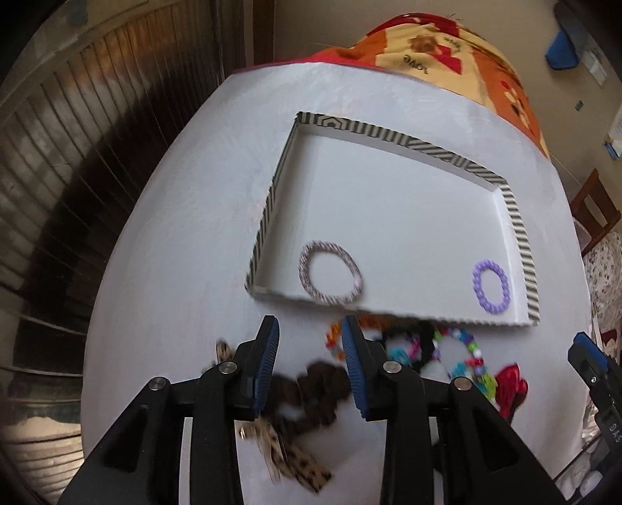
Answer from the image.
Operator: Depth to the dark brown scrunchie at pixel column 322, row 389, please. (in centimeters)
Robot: Roughly 16.1 cm from the viewpoint.
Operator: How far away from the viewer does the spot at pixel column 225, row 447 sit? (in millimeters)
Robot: 44 mm from the camera.
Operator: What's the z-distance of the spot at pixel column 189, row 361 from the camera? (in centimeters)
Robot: The camera is 17.2 cm from the spot at pixel column 189, row 361.
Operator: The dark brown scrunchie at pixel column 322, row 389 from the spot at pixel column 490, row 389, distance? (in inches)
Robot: That's roughly 7.0 in.
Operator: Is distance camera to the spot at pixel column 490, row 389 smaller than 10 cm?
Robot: no
